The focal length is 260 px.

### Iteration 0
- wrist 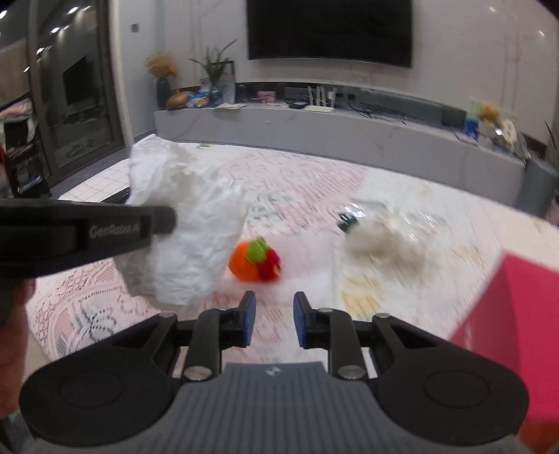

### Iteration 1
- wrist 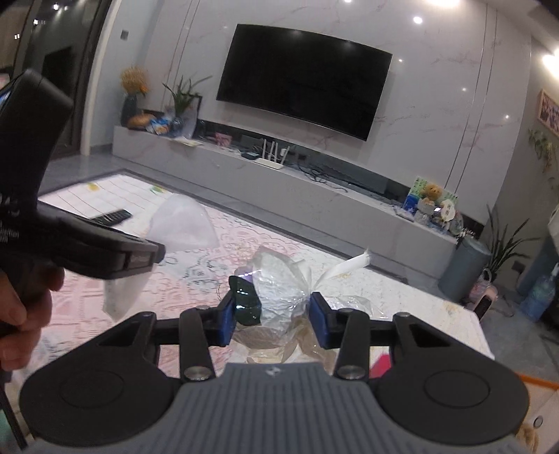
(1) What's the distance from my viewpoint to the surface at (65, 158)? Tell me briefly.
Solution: Depth: 72.4 inches.
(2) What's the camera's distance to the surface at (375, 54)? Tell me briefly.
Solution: Looks like 52.8 inches.
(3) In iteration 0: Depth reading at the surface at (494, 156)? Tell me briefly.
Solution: 42.8 inches from the camera.
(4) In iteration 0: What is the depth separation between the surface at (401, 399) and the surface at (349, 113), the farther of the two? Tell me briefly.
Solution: Estimated 58.2 inches.
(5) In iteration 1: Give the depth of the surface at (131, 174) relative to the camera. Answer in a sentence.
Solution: I'd estimate 72.8 inches.
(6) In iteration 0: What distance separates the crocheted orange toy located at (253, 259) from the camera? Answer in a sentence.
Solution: I'd say 9.6 inches.
